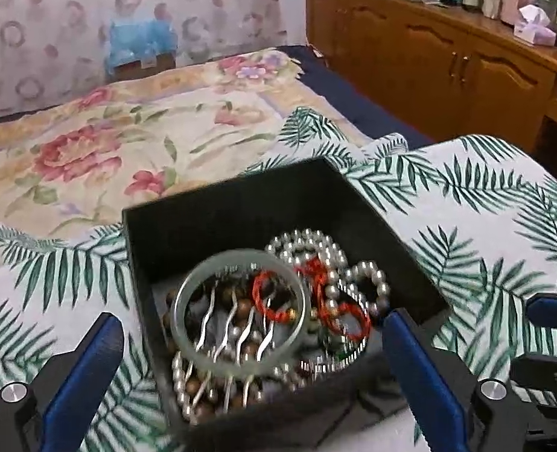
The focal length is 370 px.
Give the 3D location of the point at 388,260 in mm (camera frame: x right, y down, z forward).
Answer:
(58, 18, 191)

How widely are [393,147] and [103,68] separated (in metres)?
1.59

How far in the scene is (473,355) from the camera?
190 millimetres

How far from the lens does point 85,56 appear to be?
1569 millimetres

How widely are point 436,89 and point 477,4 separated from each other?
49.4cm

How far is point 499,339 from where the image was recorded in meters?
0.20

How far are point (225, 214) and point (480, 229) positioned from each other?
0.20m

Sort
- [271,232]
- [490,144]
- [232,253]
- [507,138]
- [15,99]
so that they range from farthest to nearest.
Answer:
[15,99]
[507,138]
[490,144]
[271,232]
[232,253]

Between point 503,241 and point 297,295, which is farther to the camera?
point 503,241

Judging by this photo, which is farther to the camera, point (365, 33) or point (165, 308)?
point (365, 33)

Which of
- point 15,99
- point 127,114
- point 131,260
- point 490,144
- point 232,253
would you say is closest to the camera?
point 131,260

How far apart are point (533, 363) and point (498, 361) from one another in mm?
85

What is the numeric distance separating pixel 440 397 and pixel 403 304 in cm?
11.2

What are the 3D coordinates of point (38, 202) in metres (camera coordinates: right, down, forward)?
(-0.549, -0.051, 0.724)

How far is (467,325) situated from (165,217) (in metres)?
0.20

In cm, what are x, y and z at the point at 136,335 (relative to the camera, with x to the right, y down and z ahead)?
(-8.3, 6.6, 20.1)

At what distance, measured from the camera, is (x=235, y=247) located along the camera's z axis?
23.7 centimetres

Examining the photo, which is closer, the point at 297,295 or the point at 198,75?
the point at 297,295

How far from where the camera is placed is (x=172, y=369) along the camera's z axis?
16.4 centimetres

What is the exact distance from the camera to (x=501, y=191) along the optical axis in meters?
0.30

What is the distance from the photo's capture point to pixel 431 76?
4.356 ft

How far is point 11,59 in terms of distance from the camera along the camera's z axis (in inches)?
53.65

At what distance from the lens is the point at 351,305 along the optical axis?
204 mm
